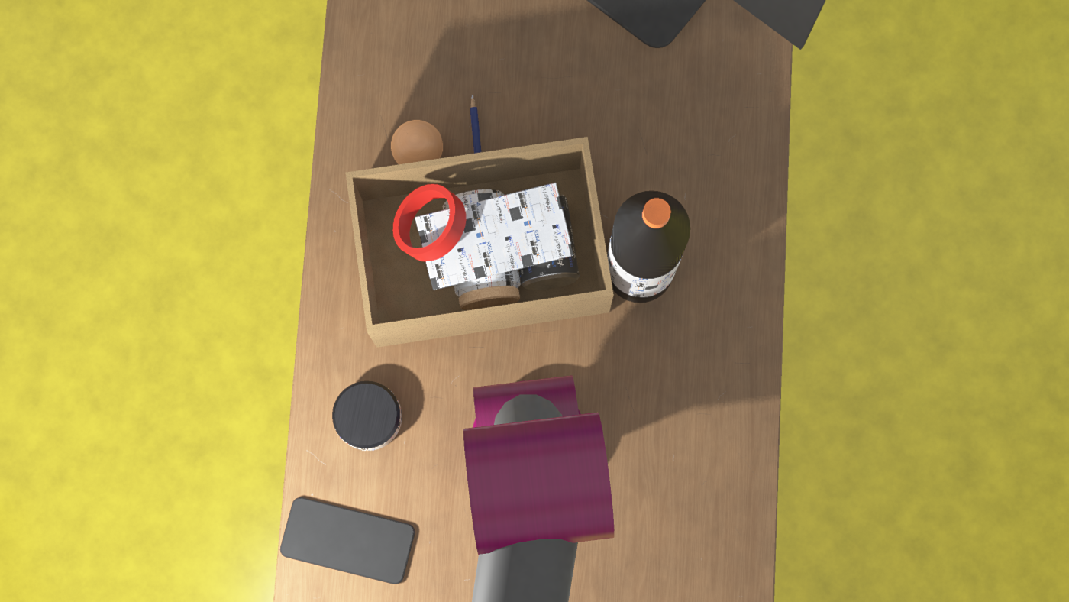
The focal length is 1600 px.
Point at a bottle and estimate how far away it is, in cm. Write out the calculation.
Position in the image: (647, 245)
Opposite edges: (610, 237), (681, 255)
Apparent span = √((681 - 610)² + (255 - 237)²) = 73 px
Physical span ≈ 8.3 cm
Distance from the camera = focal length · physical span / apparent span = 1600 · 8.3 / 73 = 181.9 cm
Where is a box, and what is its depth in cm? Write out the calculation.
Position in the image: (499, 236)
Opposite edges: (485, 200), (503, 272)
Apparent span = √((503 - 485)² + (272 - 200)²) = 74 px
Physical span ≈ 9.1 cm
Distance from the camera = focal length · physical span / apparent span = 1600 · 9.1 / 74 = 196.8 cm
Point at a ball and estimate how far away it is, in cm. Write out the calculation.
Position in the image: (416, 142)
Opposite edges: (391, 144), (441, 137)
Apparent span = √((441 - 391)² + (144 - 137)²) = 50 px
Physical span ≈ 6.4 cm
Distance from the camera = focal length · physical span / apparent span = 1600 · 6.4 / 50 = 204.8 cm
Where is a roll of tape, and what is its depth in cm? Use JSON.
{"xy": [411, 210], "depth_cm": 197.7}
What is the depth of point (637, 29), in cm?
210.5
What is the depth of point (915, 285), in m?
2.96
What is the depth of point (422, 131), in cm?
202.5
